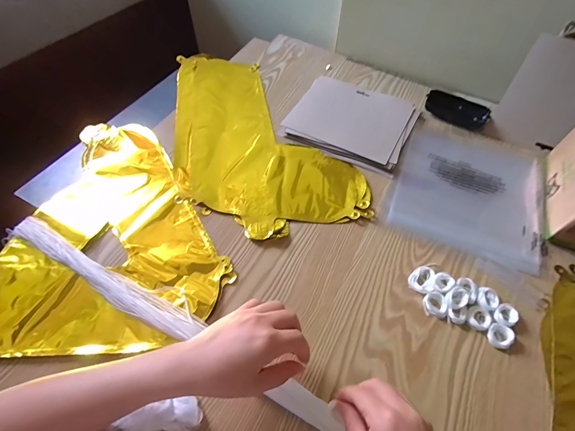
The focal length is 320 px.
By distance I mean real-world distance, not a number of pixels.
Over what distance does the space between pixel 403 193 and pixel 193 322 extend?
1.146 ft

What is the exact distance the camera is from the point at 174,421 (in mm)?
316

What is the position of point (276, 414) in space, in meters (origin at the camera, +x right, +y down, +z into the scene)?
(-0.011, 0.203, 0.332)

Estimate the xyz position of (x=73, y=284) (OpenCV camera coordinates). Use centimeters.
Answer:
(-26.4, 8.5, 39.9)

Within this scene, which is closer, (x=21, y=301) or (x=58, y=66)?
(x=21, y=301)

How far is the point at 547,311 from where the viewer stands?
39.6 centimetres

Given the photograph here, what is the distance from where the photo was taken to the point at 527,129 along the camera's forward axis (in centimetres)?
54.9

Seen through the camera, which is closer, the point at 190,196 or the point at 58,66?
the point at 190,196

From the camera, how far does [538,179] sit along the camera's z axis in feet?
1.698

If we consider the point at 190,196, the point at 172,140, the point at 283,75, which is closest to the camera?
the point at 190,196

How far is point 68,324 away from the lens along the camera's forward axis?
377 millimetres

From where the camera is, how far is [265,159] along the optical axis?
1.740 feet

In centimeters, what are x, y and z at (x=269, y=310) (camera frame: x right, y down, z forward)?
(-1.8, 9.2, 31.4)

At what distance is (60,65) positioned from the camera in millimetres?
809

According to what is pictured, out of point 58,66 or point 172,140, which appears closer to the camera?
point 172,140

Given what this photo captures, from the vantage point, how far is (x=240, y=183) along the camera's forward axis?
0.496 m

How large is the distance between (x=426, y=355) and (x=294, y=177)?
0.979 ft

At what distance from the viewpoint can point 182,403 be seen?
0.326 m

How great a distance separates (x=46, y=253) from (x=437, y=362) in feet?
1.615

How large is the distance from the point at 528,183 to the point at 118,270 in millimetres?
625

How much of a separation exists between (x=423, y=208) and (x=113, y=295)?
437 mm

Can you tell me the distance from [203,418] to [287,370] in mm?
106

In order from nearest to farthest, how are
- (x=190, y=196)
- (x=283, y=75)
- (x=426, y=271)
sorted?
(x=426, y=271), (x=190, y=196), (x=283, y=75)
